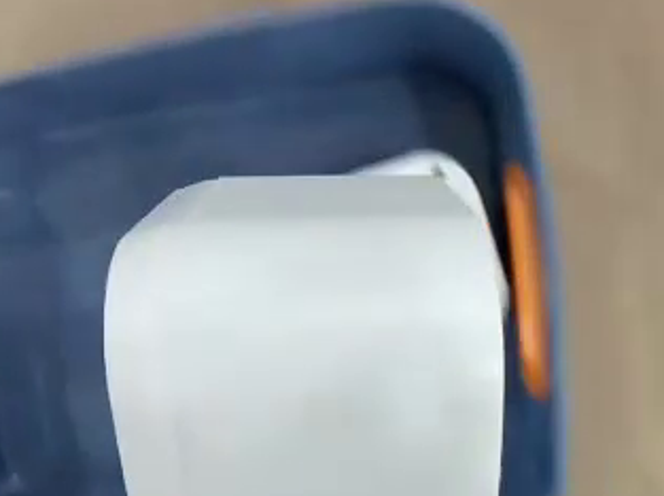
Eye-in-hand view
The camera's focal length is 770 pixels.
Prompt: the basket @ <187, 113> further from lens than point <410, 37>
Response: Yes.

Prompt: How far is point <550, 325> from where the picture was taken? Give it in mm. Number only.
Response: 247

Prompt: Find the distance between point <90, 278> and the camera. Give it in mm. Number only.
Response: 357

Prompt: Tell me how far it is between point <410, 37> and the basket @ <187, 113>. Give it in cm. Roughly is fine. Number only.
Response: 12

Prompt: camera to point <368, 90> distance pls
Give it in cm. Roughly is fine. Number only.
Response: 34

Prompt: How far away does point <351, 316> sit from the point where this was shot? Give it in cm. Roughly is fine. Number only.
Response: 8

